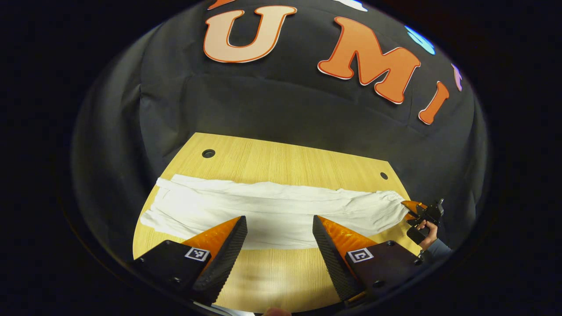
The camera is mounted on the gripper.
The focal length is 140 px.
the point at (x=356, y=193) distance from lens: 50.6 cm
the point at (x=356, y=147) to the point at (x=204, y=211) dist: 72.3 cm
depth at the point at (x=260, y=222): 36.6 cm
